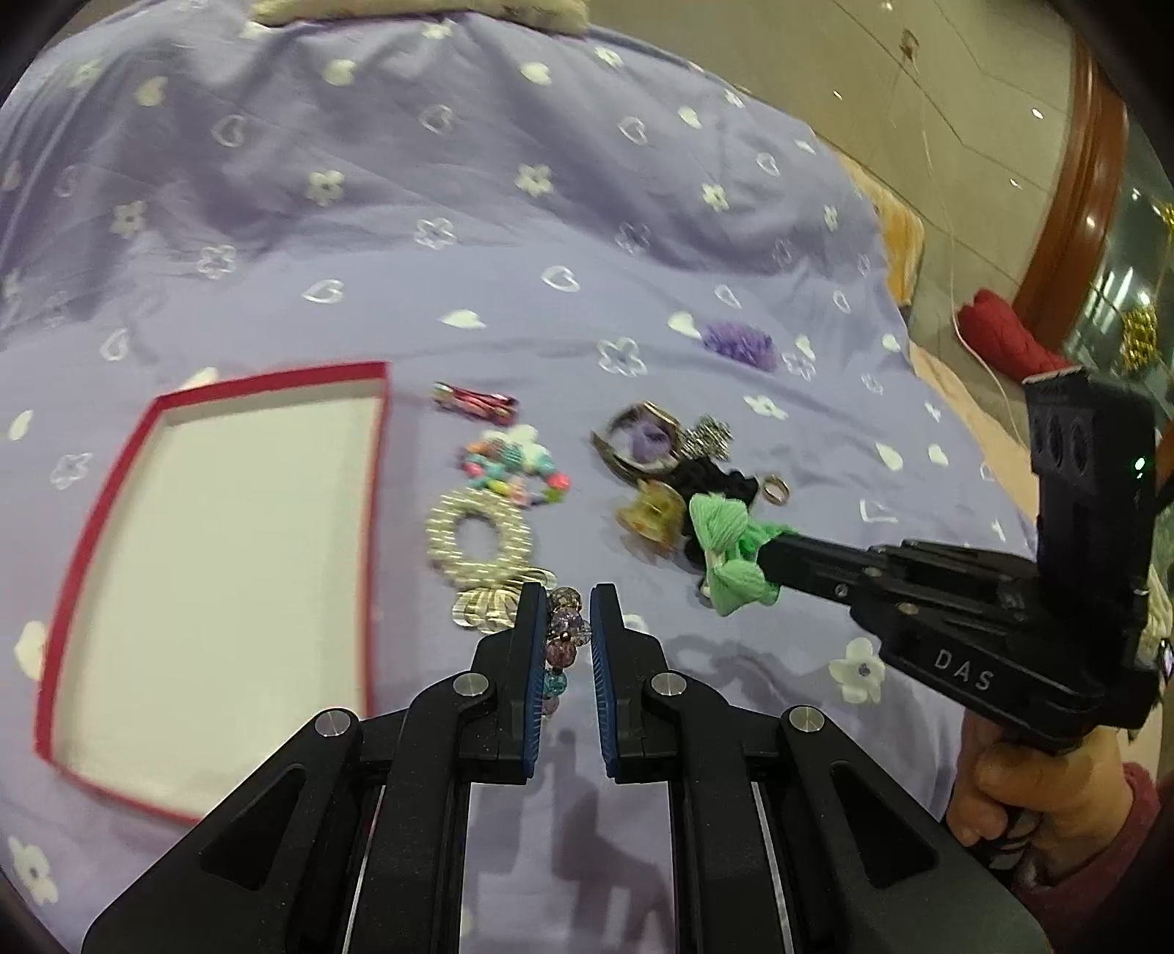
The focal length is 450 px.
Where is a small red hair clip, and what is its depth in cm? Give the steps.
Location: (499, 409)
Edges: (433, 395), (516, 412)
Size in the image = √((516 - 433)² + (412 - 395)²) = 85 px
Real size ≈ 6.0 cm
Depth = focal length · real size / size in the image = 450 · 6.0 / 85 = 31.8 cm
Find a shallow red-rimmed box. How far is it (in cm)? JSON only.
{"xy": [213, 614], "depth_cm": 17.7}
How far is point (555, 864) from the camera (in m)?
0.123
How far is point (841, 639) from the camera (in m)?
0.218
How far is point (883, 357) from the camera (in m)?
0.620
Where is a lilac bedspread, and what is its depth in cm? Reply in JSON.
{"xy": [483, 203], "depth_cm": 44.2}
